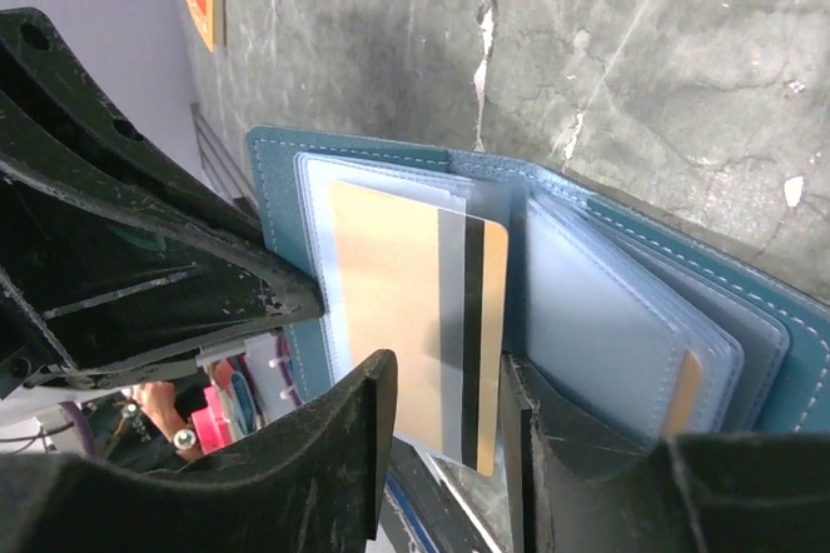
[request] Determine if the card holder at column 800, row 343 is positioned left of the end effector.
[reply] no
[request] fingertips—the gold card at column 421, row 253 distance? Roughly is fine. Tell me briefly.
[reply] It measures 3 centimetres.
